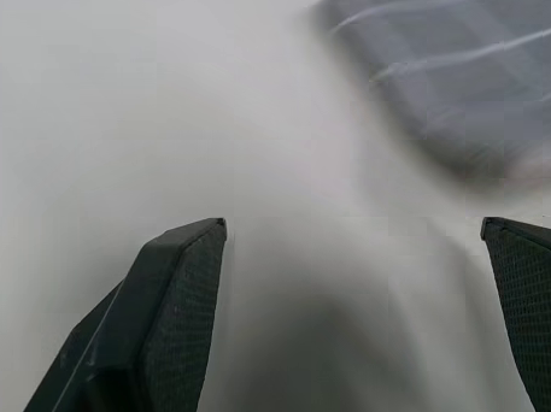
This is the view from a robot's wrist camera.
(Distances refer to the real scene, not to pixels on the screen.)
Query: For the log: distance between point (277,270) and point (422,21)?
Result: roughly 0.136 metres
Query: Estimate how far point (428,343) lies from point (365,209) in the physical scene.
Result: roughly 0.037 metres
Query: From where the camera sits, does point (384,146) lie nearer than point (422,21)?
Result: yes
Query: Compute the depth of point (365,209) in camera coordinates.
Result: roughly 0.123 metres
